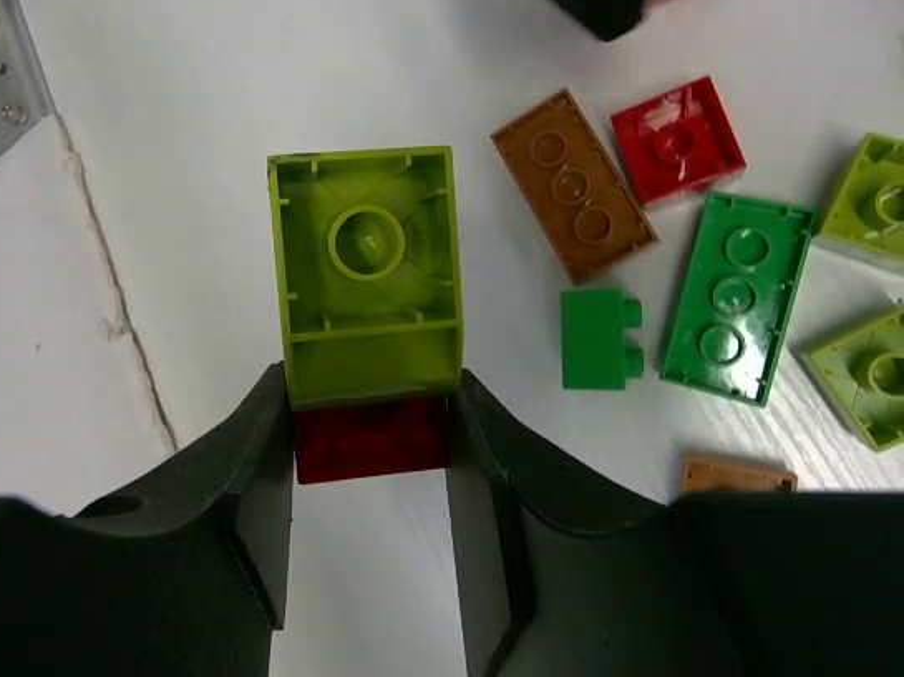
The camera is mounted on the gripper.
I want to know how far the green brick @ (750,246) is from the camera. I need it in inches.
8.1 in.
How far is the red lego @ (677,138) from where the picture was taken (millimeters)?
208 mm.
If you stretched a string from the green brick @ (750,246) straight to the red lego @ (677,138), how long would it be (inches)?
1.6 in.
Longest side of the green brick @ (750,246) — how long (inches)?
2.5 in.
